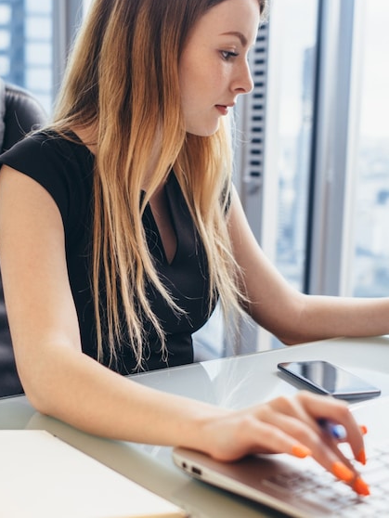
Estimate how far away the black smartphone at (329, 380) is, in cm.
88.3
